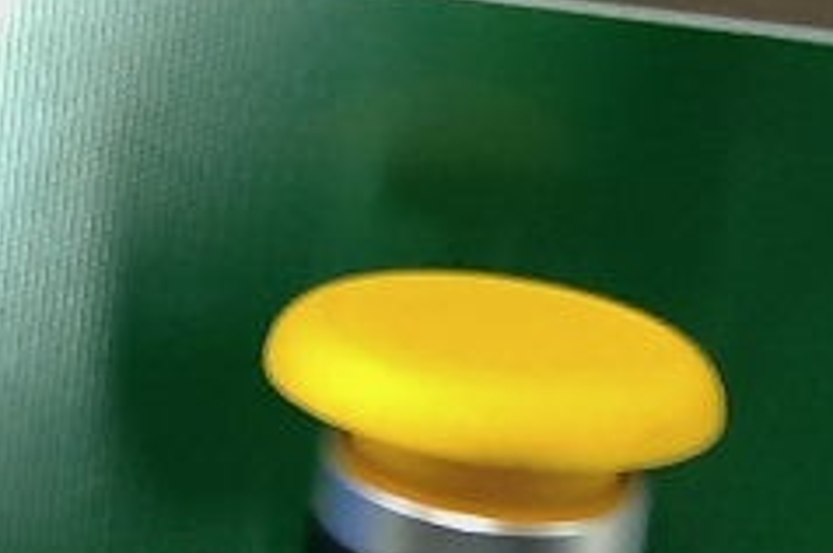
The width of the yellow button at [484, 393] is 4.1 cm.
